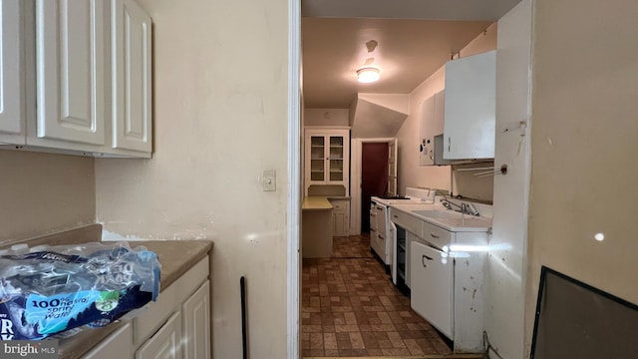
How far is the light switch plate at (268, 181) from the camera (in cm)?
145.8
